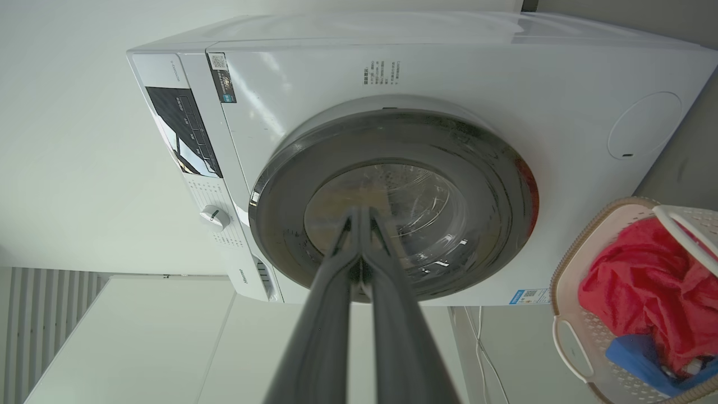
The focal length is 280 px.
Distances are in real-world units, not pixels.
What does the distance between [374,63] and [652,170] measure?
53.5cm

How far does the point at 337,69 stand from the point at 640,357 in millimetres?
598

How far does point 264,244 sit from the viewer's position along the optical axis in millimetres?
496

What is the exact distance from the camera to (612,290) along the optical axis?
17.59 inches

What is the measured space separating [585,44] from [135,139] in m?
1.414

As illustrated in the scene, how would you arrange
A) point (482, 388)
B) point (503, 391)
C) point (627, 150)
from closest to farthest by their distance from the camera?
point (627, 150)
point (503, 391)
point (482, 388)

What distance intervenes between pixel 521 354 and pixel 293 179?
1000 mm

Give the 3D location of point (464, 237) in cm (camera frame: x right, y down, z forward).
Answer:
(20.3, 7.4, 51.8)

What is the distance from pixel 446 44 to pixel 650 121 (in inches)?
13.88

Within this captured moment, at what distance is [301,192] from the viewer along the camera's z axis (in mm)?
437

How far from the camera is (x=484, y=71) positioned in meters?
0.361

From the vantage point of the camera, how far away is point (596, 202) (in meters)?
0.494

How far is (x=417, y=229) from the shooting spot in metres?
0.584

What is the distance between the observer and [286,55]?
35.3cm

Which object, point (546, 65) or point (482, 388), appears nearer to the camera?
point (546, 65)

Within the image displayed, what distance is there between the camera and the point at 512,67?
1.170 ft

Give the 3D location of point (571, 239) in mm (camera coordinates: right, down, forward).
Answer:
(443, 85, 553)

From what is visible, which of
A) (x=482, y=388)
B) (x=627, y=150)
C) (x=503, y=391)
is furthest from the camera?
(x=482, y=388)

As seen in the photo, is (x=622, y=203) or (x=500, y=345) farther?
(x=500, y=345)

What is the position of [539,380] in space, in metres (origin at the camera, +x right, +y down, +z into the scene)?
(0.559, 0.555, 0.807)

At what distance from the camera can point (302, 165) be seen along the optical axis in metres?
0.385

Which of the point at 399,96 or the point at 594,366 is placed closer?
the point at 399,96

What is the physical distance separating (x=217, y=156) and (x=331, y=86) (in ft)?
0.759
